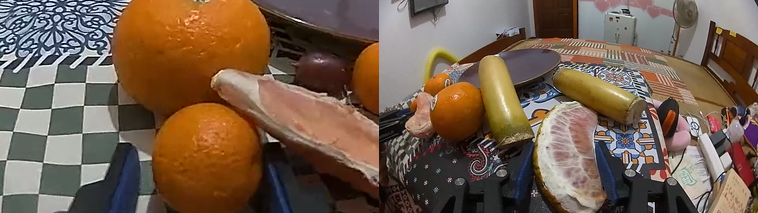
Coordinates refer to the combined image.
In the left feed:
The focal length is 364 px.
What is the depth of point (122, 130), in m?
0.142
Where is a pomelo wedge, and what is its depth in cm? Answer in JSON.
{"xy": [354, 147], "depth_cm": 10.3}
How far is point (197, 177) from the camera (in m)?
0.097
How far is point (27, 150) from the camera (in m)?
0.127
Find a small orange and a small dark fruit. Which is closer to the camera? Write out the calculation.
Small orange: at (208, 162), depth ≈ 9.8 cm
Small dark fruit: at (322, 71), depth ≈ 16.5 cm
Compare the depths: 9.8 < 16.5
Closer: small orange
